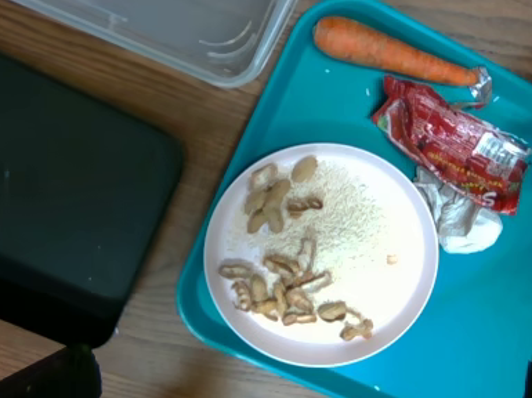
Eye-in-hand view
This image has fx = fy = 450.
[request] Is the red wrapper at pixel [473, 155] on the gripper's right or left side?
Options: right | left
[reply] right
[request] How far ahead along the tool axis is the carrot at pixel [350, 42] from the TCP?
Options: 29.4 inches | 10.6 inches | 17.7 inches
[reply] 10.6 inches
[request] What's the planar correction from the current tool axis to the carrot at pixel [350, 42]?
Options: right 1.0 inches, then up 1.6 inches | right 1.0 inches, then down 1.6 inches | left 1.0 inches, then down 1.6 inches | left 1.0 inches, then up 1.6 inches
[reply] right 1.0 inches, then up 1.6 inches
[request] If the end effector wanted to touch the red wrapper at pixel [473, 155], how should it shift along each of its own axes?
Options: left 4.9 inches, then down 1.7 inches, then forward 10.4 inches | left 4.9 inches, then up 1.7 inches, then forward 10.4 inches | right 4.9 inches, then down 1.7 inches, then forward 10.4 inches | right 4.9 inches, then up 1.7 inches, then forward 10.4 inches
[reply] right 4.9 inches, then down 1.7 inches, then forward 10.4 inches
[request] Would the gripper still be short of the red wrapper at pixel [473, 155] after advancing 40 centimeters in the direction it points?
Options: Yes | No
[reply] No
